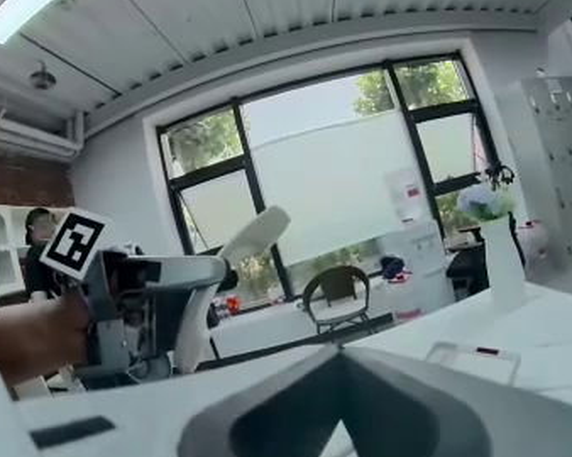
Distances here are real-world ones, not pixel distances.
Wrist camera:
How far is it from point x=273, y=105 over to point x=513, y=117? 8.2 ft
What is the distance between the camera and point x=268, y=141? 8.6 ft
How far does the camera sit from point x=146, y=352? 0.8 ft
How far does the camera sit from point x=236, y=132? 8.8 ft
